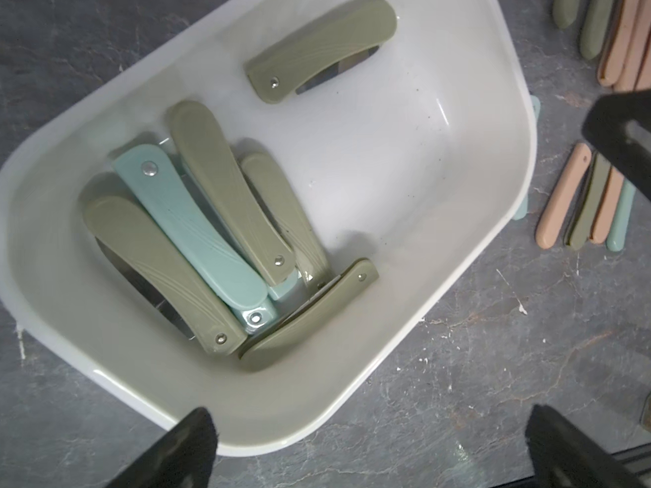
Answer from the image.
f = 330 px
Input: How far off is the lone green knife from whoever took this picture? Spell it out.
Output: nineteen centimetres
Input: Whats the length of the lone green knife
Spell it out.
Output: ten centimetres
